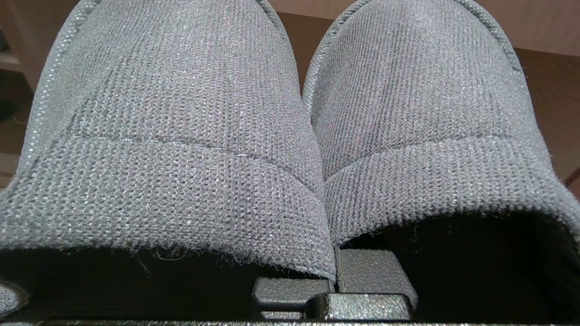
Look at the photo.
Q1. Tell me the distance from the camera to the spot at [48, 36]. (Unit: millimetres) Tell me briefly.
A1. It's 609 millimeters away.

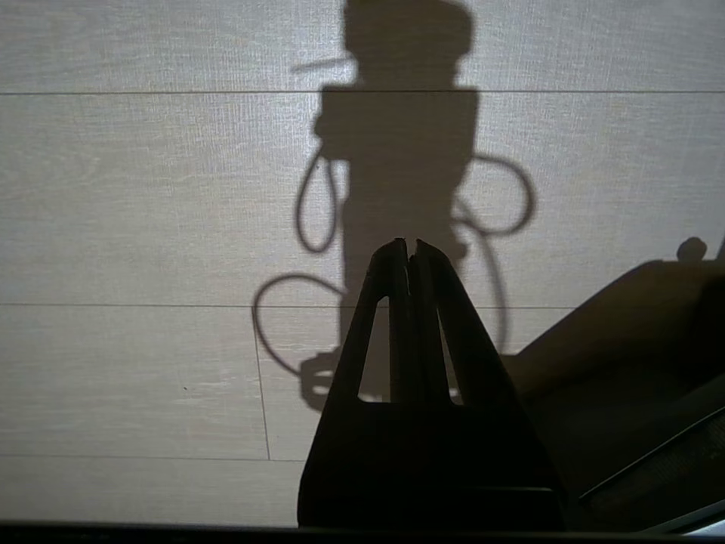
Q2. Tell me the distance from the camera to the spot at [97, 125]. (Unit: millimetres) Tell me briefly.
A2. It's 421 millimeters away.

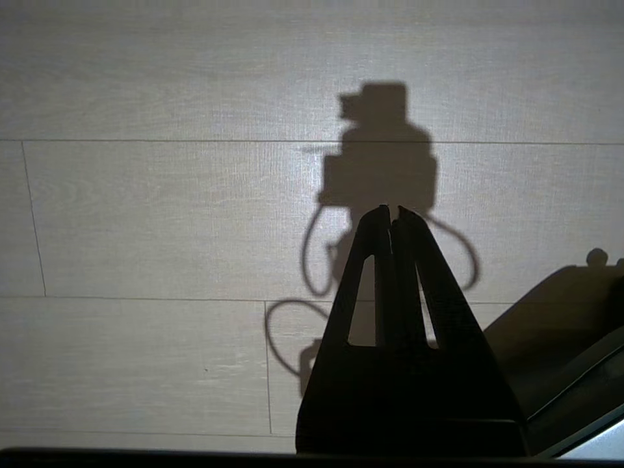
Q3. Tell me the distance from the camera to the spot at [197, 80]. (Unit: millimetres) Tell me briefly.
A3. It's 503 millimeters away.

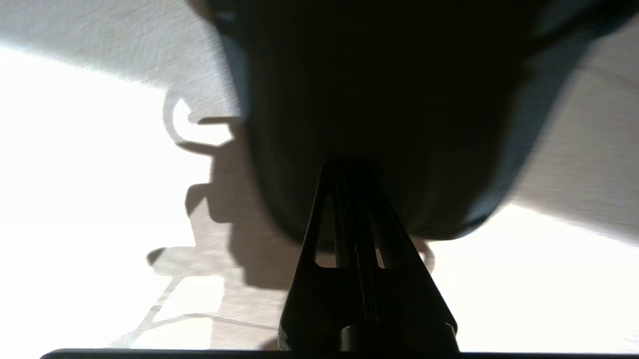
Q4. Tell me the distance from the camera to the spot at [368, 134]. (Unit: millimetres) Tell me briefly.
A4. It's 139 millimeters away.

